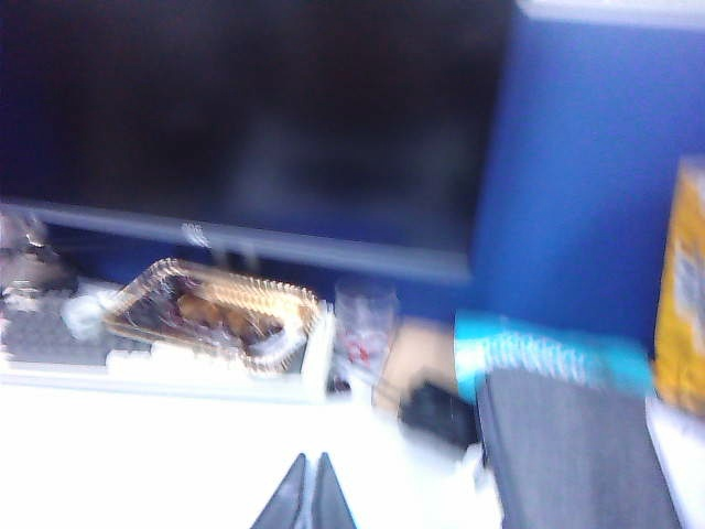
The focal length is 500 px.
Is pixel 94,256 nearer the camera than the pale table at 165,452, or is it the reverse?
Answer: The pale table at 165,452.
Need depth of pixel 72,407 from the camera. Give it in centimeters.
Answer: 53.7 centimeters.
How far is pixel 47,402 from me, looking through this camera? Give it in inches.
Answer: 21.3 inches.
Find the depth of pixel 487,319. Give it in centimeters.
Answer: 67.4 centimeters.
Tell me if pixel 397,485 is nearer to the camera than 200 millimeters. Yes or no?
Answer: No.
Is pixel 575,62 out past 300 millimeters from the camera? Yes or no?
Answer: Yes.
